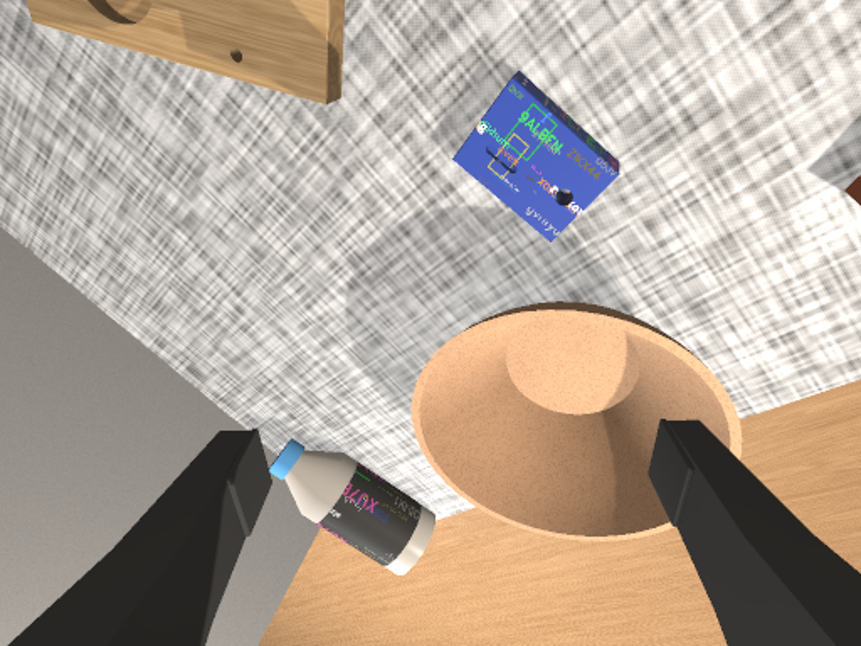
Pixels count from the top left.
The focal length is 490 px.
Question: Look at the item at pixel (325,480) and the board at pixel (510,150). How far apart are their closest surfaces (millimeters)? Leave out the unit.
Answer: 246

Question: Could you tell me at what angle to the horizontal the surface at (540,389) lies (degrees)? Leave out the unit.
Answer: 0

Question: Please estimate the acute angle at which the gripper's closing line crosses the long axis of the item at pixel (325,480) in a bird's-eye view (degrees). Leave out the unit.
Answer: 37

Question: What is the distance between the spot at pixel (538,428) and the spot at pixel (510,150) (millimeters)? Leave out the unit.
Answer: 177

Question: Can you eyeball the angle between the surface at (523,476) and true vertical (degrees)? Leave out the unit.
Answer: 29

